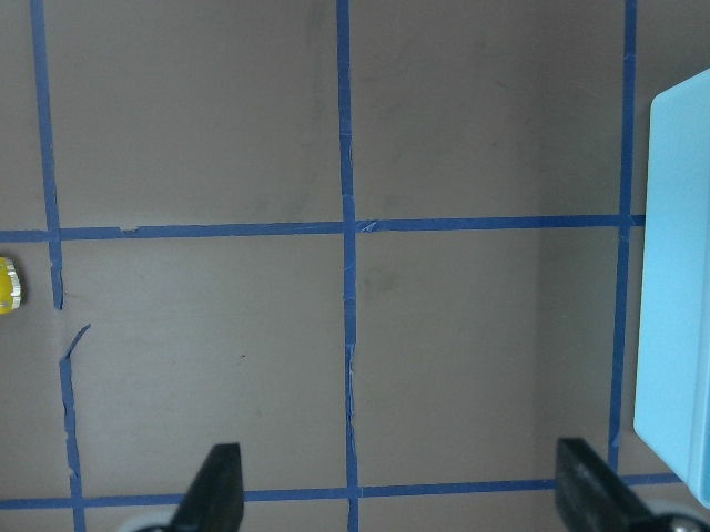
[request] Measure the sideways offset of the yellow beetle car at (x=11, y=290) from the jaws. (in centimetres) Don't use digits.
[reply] Left thirty centimetres.
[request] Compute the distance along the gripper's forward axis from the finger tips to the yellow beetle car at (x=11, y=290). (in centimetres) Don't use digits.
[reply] Twenty-six centimetres.
